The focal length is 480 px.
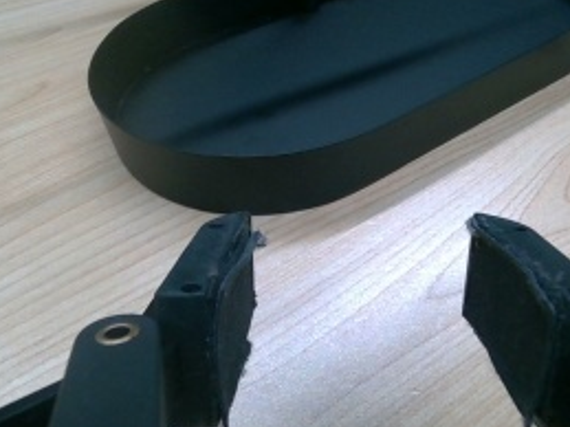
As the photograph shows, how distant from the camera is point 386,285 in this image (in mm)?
164

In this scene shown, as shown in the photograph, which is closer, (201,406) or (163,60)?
(201,406)

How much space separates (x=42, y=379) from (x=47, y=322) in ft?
0.069

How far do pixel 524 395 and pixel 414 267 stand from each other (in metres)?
0.093

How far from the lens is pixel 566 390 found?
0.070 meters

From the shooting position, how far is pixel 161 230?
0.190m

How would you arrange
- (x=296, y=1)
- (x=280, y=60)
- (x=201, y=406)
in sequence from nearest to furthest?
(x=201, y=406), (x=280, y=60), (x=296, y=1)

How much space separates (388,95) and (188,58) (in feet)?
0.375

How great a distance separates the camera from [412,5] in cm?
29.8

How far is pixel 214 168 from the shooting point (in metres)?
0.175

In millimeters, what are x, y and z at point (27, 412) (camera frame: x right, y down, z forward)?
(-35, 27, 66)

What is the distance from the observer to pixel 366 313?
157 millimetres

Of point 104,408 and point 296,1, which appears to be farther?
point 296,1

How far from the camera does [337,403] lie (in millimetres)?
138

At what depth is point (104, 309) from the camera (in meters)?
0.168

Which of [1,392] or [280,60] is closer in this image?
[1,392]

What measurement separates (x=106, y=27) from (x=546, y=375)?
0.319 m

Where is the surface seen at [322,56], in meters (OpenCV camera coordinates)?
(0.021, -0.087, 0.264)

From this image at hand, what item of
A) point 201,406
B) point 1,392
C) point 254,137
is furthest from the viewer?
point 254,137

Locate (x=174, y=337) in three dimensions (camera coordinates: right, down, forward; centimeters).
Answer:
(-1.7, 1.9, 7.5)

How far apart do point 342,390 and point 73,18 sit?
0.983 ft

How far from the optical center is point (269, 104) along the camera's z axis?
0.781 feet

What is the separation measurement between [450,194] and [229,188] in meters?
0.088
